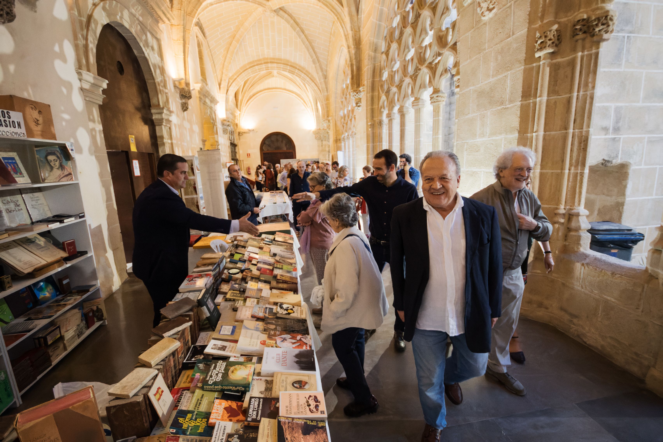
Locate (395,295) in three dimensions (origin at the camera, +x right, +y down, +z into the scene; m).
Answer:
(0.41, 0.48, 1.90)

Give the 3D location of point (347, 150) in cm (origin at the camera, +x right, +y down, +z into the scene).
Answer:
(72, -321, 1333)

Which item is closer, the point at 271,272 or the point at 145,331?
the point at 271,272

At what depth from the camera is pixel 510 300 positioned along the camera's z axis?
91.4 inches

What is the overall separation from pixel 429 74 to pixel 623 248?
12.6 ft

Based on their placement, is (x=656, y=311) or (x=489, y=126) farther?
(x=489, y=126)

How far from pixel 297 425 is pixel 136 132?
6586 millimetres

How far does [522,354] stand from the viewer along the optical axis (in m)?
2.62

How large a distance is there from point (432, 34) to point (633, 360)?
548cm

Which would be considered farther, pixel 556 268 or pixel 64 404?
pixel 556 268

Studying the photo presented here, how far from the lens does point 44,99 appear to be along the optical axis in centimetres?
335

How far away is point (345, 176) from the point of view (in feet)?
24.8

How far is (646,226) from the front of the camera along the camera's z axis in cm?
316

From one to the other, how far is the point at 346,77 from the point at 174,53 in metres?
6.45

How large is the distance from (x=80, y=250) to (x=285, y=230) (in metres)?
2.29

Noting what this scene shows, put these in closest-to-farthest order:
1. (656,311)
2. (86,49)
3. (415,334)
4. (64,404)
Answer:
(64,404)
(415,334)
(656,311)
(86,49)

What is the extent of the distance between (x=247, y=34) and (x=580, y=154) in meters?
15.3

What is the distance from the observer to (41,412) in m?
0.99

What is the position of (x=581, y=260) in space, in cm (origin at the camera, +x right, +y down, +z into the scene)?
(240, 38, 283)

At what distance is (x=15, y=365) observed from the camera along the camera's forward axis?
242cm

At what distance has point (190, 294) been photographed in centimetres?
203

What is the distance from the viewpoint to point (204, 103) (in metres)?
11.0

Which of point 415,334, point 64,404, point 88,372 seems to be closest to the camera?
point 64,404
